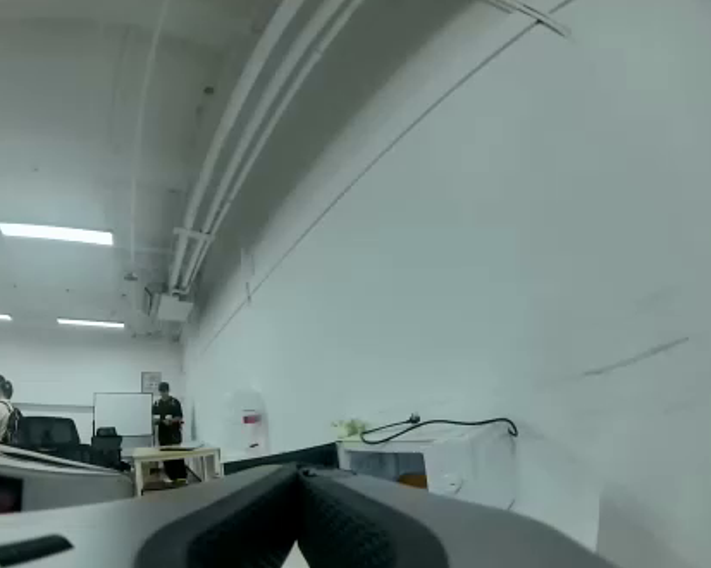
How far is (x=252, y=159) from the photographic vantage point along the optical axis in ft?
5.56

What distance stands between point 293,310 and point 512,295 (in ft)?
4.10

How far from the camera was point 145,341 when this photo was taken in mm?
4669

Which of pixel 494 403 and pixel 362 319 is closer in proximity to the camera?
pixel 494 403

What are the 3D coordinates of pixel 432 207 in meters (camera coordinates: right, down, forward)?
(0.302, -0.298, 1.029)

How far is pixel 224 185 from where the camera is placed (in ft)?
5.96

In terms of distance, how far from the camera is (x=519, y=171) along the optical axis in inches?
31.58

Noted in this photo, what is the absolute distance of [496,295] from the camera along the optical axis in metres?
0.80

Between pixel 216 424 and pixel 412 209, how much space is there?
3.23m

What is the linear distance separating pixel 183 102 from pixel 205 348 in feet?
10.11

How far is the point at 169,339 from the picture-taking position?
5.08 metres

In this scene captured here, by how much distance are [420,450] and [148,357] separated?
6.43 metres

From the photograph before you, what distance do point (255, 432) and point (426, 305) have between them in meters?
1.59

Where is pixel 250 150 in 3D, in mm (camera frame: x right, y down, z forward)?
(-688, -964, 1675)

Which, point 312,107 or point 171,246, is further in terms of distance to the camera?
point 171,246

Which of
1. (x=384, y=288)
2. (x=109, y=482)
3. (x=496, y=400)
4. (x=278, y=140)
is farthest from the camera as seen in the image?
(x=278, y=140)

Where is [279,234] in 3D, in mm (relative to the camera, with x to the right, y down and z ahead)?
(-569, -391, 1959)

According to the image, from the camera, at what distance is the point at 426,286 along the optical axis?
3.265 ft

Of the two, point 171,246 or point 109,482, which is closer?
point 109,482

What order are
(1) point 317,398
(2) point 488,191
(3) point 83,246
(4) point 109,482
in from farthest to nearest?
(3) point 83,246, (1) point 317,398, (2) point 488,191, (4) point 109,482

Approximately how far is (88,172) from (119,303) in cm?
305.3

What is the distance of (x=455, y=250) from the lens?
36.69 inches

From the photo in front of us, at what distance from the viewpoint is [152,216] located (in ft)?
8.88
